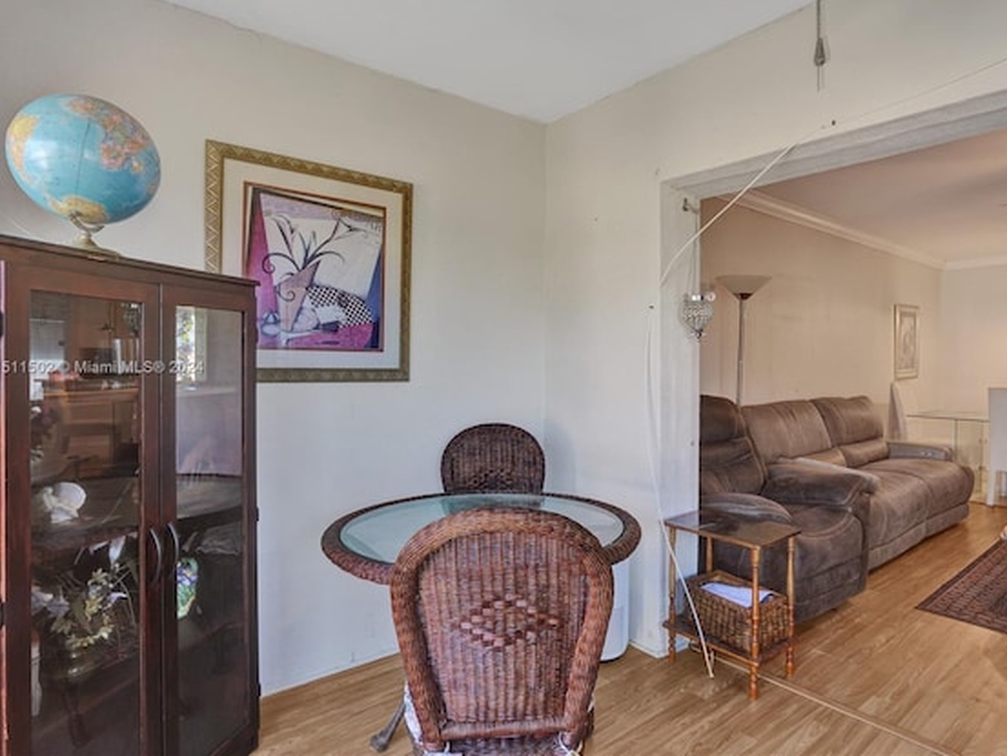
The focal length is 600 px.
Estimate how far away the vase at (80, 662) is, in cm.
149.2
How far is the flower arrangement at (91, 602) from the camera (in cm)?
152.1
